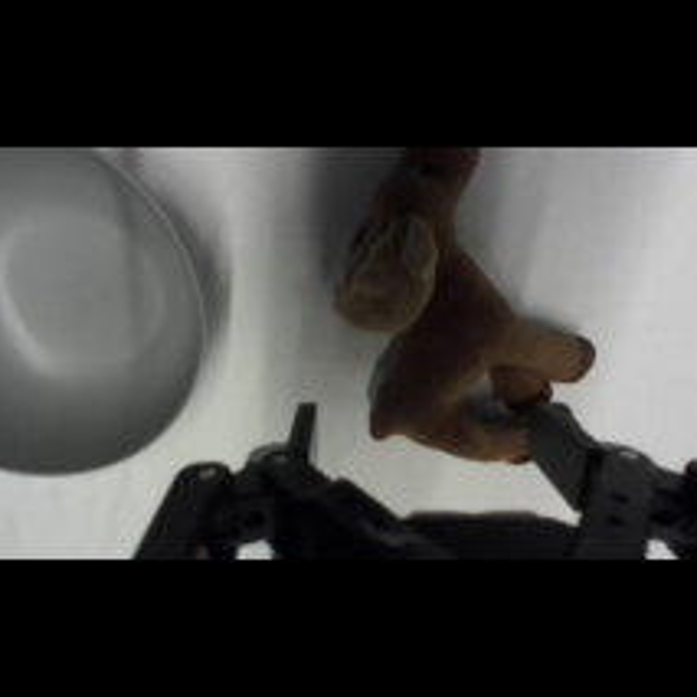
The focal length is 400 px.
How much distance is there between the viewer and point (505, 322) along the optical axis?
0.211m

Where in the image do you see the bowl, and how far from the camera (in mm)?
(76, 305), 246 mm

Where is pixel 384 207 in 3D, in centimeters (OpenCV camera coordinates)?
(1.9, -7.2, 20.5)

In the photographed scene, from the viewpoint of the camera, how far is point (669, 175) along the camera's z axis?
9.50 inches

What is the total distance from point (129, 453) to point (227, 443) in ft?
0.248

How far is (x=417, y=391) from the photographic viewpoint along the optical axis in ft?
0.738

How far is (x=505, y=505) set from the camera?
30.7cm

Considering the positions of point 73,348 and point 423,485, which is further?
point 423,485

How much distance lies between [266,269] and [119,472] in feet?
0.601

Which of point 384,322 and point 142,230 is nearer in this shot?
point 384,322

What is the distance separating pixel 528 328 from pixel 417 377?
69 mm

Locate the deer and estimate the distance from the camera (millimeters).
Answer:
(453, 305), 211 millimeters

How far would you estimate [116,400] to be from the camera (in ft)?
0.822

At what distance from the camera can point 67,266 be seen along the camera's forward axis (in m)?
0.239

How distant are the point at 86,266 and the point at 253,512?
213mm

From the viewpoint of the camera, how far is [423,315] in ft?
0.714

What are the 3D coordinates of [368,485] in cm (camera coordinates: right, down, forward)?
(1.5, 10.4, 29.7)

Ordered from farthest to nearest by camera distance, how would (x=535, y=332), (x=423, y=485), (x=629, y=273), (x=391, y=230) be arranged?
(x=423, y=485)
(x=629, y=273)
(x=535, y=332)
(x=391, y=230)

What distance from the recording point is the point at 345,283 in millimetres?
216
